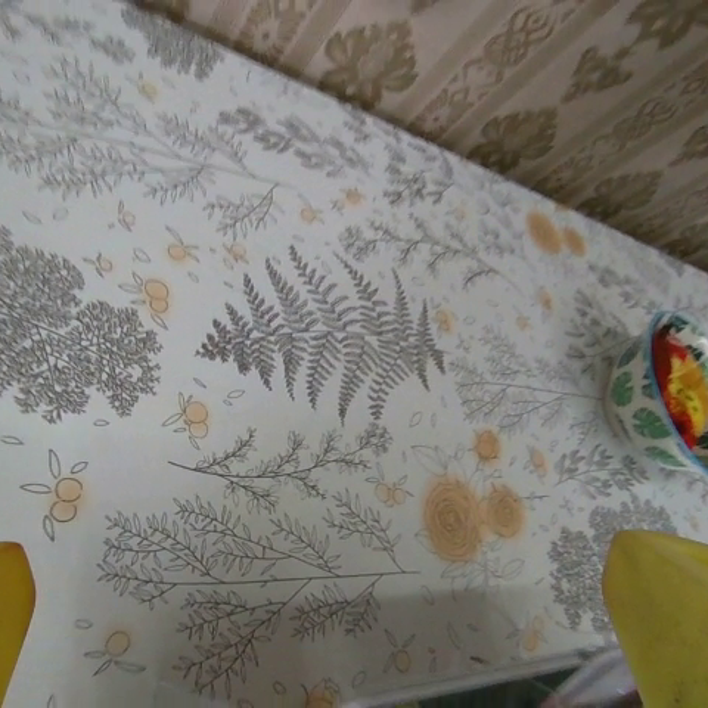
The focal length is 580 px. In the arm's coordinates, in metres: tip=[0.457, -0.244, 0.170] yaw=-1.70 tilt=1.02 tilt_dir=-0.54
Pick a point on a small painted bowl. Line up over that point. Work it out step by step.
Small painted bowl: pixel (643, 401)
Where the gripper would land: (94, 603)
Offset right in the picture: about 0.320 m
Offset up in the picture: about 0.122 m
Picture right, in the arm's axes = (cos(yaw), sin(yaw)) = (cos(-1.70), sin(-1.70)) = (-0.129, -0.992)
Picture up, in the arm's axes = (-sin(yaw), cos(yaw)) = (0.992, -0.129)
Move = offset right * picture right + offset up * picture up = 0.320 * (-0.129, -0.992) + 0.122 * (0.992, -0.129) = (0.080, -0.333) m
Goal = tip + move = (0.457, -0.244) + (0.080, -0.333) = (0.537, -0.577) m
Distance to move = sqrt(0.080^2 + (-0.333)^2) = 0.342 m
Lined up before the move (within 0.02 m)? 0.342 >= 0.02, so no
